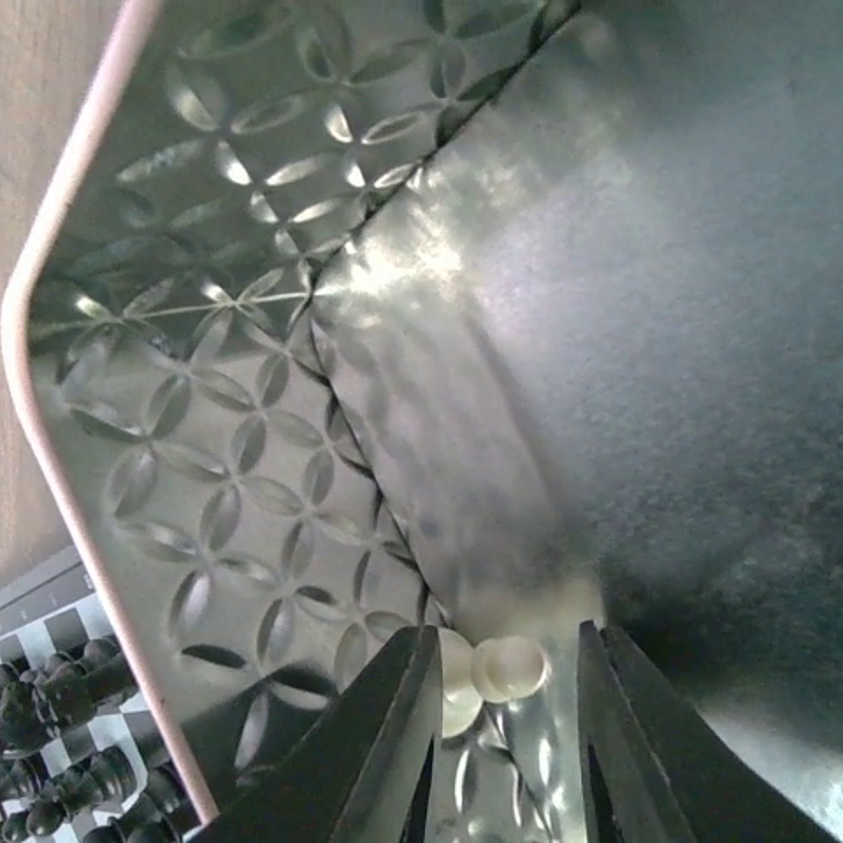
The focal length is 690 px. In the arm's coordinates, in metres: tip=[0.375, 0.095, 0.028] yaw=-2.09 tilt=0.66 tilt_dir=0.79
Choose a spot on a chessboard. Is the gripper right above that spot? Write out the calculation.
Chessboard: pixel (16, 654)
Where the gripper would land: (525, 655)
Offset right in the picture: about -0.203 m
Offset up in the picture: about -0.079 m
Picture right, in the arm's axes = (cos(yaw), sin(yaw)) = (cos(-2.09), sin(-2.09)) = (-0.496, -0.868)
Picture up, in the arm's axes = (-sin(yaw), cos(yaw)) = (0.868, -0.496)
Move = offset right * picture right + offset up * picture up = -0.203 * (-0.496, -0.868) + (-0.079) * (0.868, -0.496) = (0.032, 0.215) m
Target = tip + move = (0.375, 0.095) + (0.032, 0.215) = (0.407, 0.310) m
Length of the move = sqrt(0.032^2 + 0.215^2) = 0.217 m
Lined up (within 0.02 m)? 0.217 >= 0.02, so no
